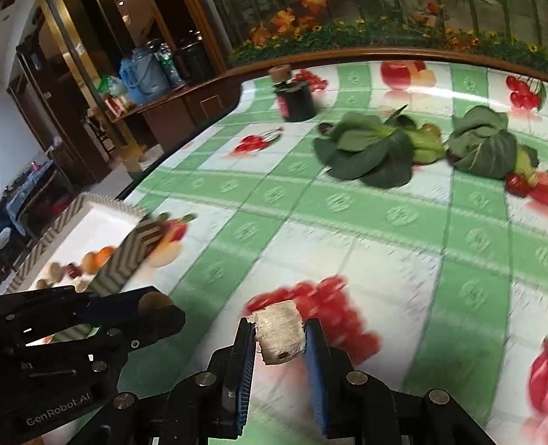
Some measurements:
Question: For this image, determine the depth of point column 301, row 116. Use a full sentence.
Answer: The distance from the camera to point column 301, row 116 is 40.0 cm.

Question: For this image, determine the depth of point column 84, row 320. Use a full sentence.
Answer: The distance from the camera to point column 84, row 320 is 13.3 cm.

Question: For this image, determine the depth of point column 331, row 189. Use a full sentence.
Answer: The distance from the camera to point column 331, row 189 is 25.6 cm.

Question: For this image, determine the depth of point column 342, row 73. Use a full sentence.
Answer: The distance from the camera to point column 342, row 73 is 41.2 cm.

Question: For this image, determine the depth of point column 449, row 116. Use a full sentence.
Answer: The distance from the camera to point column 449, row 116 is 31.1 cm.

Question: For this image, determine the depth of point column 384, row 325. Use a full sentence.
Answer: The distance from the camera to point column 384, row 325 is 14.7 cm.

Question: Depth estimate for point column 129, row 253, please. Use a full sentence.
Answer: The distance between the camera and point column 129, row 253 comes out to 25.2 cm.

